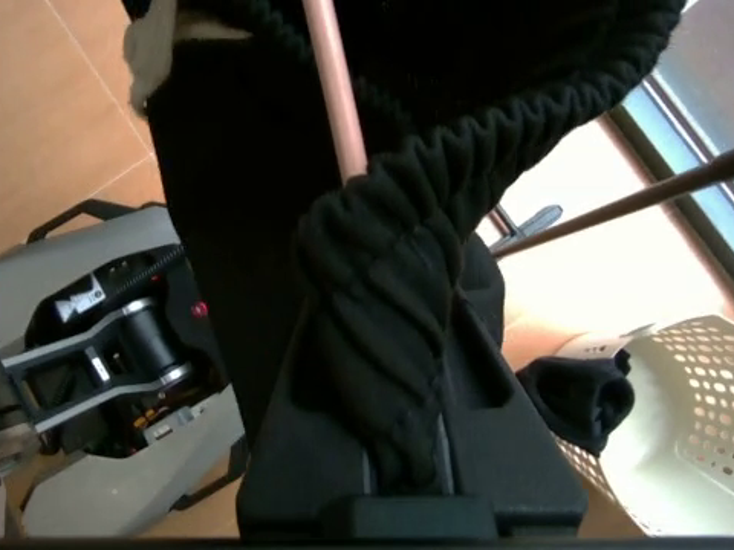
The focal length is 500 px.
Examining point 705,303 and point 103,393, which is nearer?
point 103,393

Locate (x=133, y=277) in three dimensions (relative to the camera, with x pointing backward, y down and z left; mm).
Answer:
(-874, 4, 427)

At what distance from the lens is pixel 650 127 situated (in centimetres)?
110.8

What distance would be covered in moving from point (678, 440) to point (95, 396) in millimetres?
1151

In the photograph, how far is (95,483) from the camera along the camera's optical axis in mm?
803

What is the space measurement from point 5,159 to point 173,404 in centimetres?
69.5

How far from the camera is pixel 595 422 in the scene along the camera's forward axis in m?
0.81

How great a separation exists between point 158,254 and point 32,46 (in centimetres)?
66.6

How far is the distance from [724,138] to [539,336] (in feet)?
1.93

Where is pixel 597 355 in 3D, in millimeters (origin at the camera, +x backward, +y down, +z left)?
(-880, 141, -400)

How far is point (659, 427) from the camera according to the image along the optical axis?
1088 millimetres

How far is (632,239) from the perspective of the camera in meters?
1.10

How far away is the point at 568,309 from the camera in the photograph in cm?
110.0

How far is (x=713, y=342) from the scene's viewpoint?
936 millimetres

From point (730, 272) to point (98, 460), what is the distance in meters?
1.33

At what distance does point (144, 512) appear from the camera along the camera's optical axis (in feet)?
2.65

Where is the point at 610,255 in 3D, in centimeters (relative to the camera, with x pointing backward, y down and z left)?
(-110.3, -4.2, -53.1)

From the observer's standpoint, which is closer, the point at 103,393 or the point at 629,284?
the point at 103,393

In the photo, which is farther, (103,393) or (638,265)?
(638,265)

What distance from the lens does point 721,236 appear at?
109.3cm

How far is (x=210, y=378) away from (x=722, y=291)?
1094 millimetres
